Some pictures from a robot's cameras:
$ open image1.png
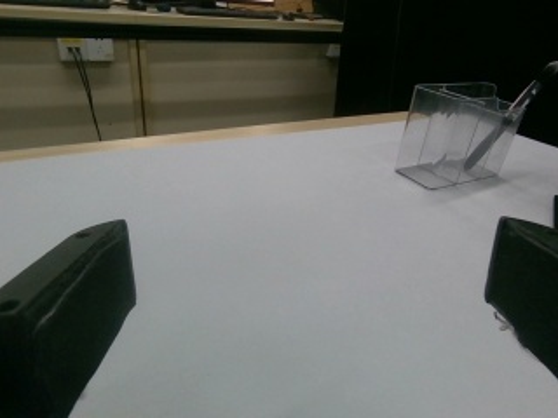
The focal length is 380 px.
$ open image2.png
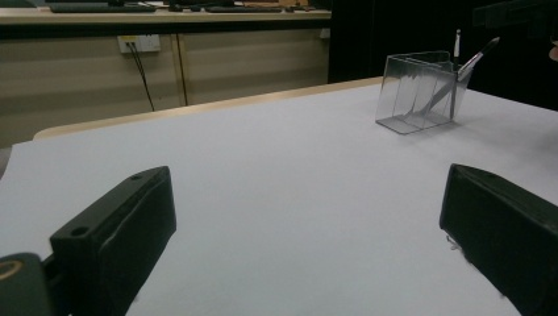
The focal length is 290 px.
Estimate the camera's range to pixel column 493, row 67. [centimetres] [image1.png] roughly 111.7 cm
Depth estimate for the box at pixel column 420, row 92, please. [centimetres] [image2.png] roughly 37.7 cm
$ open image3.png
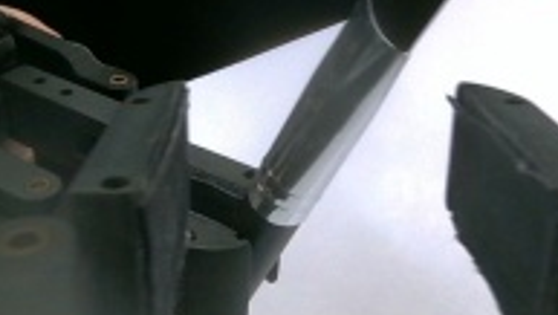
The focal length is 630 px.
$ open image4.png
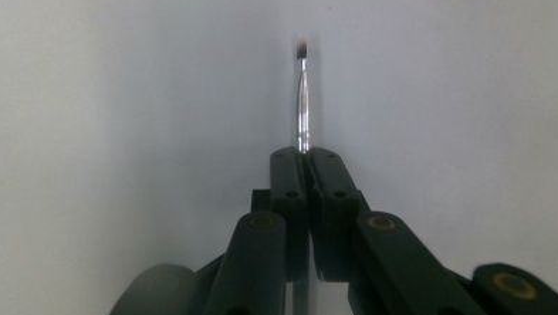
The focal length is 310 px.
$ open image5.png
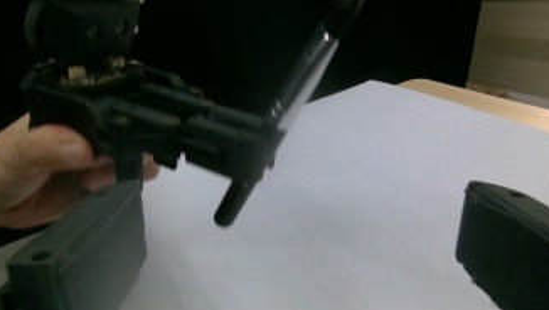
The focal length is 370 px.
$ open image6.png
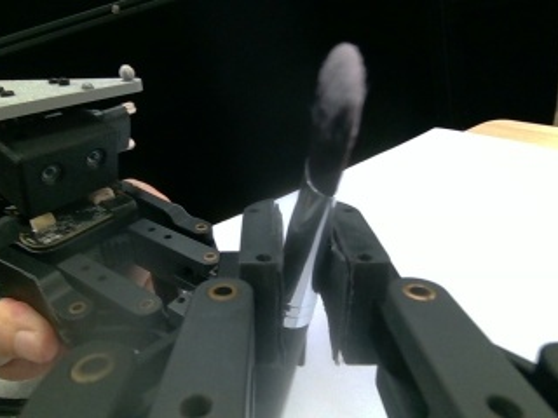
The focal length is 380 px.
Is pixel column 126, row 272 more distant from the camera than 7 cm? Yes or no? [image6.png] yes
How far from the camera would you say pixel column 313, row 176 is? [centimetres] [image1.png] roughly 41.3 cm
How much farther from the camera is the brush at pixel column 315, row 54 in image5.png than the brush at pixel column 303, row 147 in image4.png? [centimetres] 3.4 cm
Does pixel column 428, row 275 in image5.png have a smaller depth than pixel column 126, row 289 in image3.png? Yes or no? no
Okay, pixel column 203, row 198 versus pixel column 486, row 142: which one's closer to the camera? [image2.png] pixel column 203, row 198
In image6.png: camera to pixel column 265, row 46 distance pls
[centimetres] roughly 105.1 cm
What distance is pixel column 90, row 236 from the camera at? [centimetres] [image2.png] roughly 5.7 cm
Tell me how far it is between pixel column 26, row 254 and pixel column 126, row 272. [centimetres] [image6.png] roughly 4.1 cm
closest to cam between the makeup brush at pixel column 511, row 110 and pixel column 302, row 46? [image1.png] the makeup brush at pixel column 511, row 110
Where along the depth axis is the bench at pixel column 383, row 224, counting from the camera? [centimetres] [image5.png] roughly 30.6 cm
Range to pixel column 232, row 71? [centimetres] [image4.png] roughly 10.5 cm
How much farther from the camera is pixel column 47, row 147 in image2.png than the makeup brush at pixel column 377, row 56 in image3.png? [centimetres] 26.1 cm
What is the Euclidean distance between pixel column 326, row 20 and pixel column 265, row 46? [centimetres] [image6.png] roughly 20.5 cm
